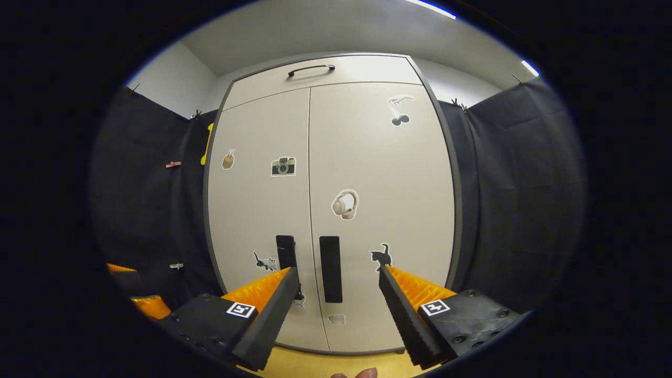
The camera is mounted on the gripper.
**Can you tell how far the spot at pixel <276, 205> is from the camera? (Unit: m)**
0.278 m.

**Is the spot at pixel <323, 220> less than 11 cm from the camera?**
No.

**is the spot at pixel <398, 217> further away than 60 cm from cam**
No.

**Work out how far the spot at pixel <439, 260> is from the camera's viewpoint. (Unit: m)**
0.233 m.

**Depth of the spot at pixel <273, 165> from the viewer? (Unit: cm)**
28.1 cm.

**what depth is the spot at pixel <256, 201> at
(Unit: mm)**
284 mm.

